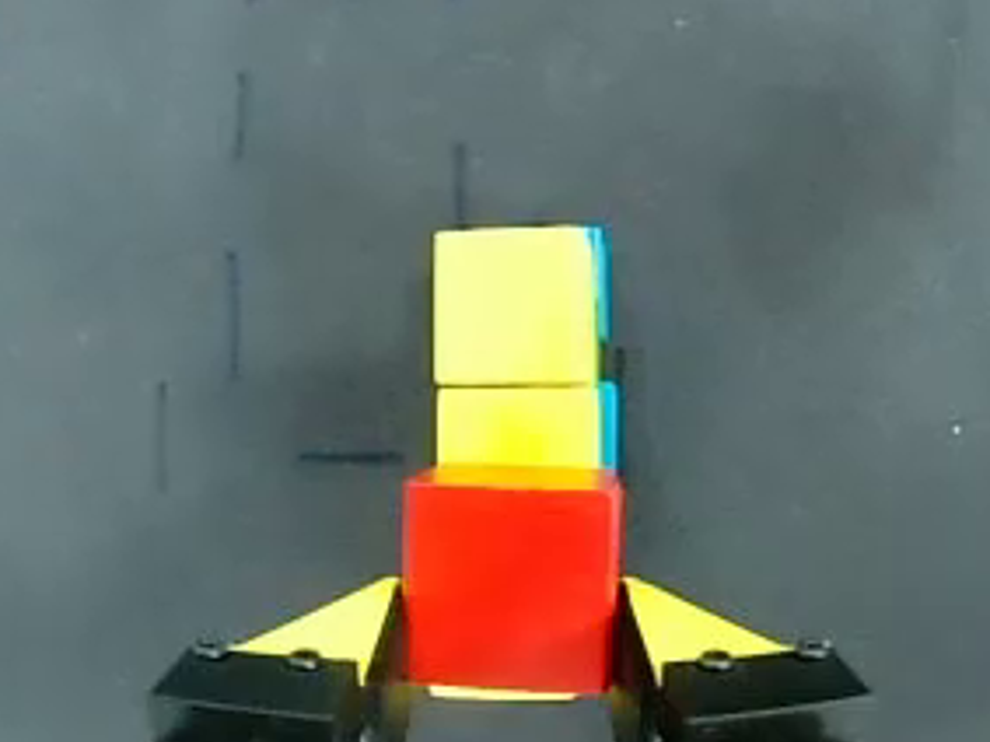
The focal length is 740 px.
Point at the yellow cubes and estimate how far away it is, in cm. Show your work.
Position in the image: (515, 306)
Endpoints: (432, 306), (606, 306)
Size in pixels = 606 - 432 = 174 px
Actual size ~ 3.4 cm
Distance = focal length * actual size / size in pixels = 740 * 3.4 / 174 = 14.5 cm
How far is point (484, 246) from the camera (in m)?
0.144
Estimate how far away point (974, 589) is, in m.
0.196
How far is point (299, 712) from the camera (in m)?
0.075
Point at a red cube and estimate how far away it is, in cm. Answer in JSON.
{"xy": [508, 575], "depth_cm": 10.8}
